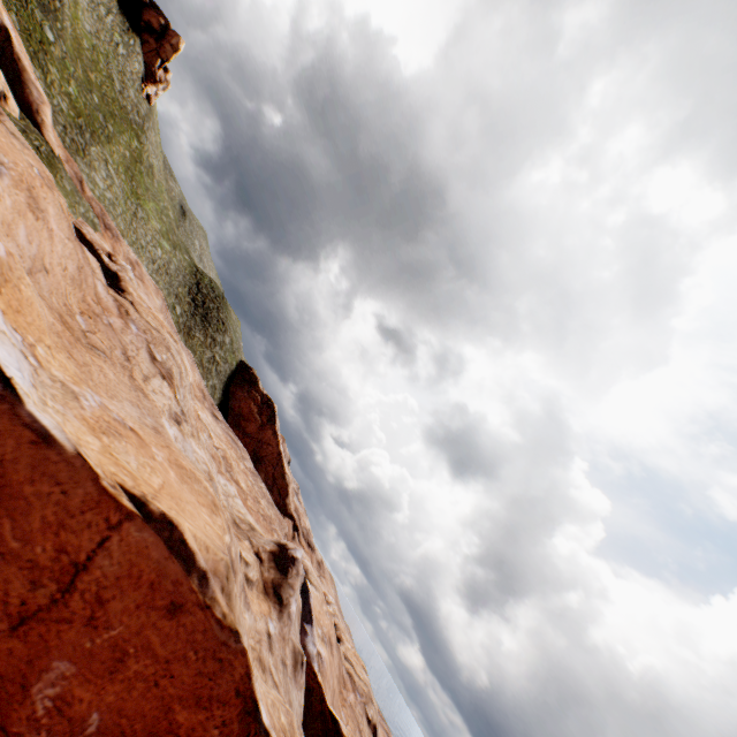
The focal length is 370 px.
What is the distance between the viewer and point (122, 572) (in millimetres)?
8484

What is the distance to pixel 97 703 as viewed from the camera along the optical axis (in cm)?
841

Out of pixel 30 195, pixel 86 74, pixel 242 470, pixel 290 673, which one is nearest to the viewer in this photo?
pixel 30 195

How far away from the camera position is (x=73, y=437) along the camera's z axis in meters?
8.62

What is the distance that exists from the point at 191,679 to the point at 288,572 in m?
16.9

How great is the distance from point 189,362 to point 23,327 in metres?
29.6

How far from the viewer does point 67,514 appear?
26.5ft

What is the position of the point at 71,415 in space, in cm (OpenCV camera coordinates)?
(-776, 122, 965)

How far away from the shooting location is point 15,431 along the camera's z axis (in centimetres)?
766

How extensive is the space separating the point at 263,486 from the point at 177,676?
30.9 metres

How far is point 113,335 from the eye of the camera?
17.6 metres

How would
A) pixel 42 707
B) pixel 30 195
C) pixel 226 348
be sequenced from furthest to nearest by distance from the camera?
1. pixel 226 348
2. pixel 30 195
3. pixel 42 707

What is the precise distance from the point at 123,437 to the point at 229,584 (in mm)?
5465

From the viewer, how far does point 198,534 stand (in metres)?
10.3

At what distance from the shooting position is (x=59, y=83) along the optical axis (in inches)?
1310

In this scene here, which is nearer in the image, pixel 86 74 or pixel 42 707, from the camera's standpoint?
pixel 42 707

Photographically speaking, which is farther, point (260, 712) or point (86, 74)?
point (86, 74)

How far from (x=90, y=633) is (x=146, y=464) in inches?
171

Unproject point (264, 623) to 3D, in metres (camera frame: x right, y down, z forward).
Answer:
(-5.74, 14.06, 20.31)

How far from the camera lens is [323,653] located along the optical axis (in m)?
29.7

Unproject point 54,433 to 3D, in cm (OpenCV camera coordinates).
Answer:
(-686, 142, 805)

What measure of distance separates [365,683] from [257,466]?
28522mm

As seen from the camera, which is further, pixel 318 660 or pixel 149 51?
pixel 149 51
